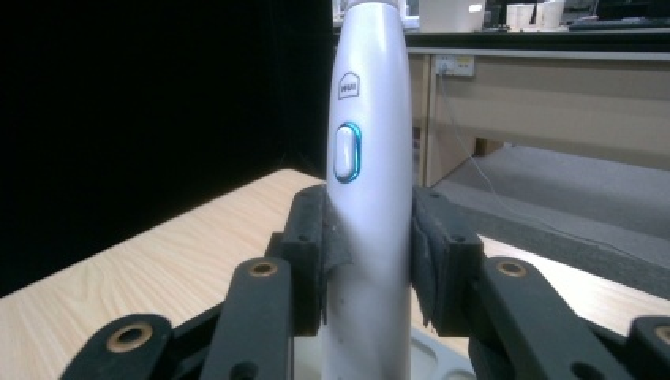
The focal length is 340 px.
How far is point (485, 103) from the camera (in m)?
1.542
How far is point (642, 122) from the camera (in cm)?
119.4
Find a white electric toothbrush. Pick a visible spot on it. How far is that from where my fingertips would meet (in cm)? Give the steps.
Where the fingertips would meet: at (361, 209), depth ≈ 11.2 cm
White electric toothbrush: at (368, 178), depth ≈ 9.1 cm
Forward = object depth - fingertip depth = 9.1 - 11.2 = -2.1 cm
Right of the fingertips ≈ 0.0 cm
Down from the fingertips ≈ -1.0 cm
Distance = sqrt(forward^2 + right^2 + down^2) = sqrt((-2.1)^2 + 0.0^2 + (-1.0)^2) = 2.3 cm
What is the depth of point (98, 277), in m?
0.402
